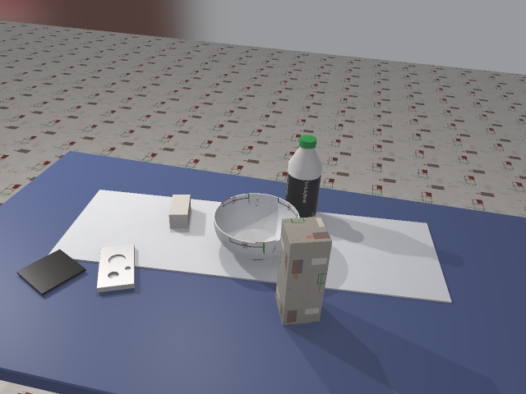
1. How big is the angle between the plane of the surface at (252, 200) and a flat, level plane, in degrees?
82 degrees
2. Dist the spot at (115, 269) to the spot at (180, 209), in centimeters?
17cm
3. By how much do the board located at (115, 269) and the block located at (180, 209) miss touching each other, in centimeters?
8cm
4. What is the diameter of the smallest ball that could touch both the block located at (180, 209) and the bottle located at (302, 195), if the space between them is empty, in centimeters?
18cm
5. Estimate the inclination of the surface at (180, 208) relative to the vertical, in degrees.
90 degrees
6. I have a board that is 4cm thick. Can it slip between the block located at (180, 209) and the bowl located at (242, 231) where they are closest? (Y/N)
Y
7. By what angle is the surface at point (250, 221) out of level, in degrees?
48 degrees
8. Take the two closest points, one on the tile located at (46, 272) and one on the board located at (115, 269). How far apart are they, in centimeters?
2cm
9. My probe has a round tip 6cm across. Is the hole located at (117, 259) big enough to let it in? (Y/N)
N
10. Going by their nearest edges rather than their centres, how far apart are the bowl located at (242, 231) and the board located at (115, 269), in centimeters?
14cm
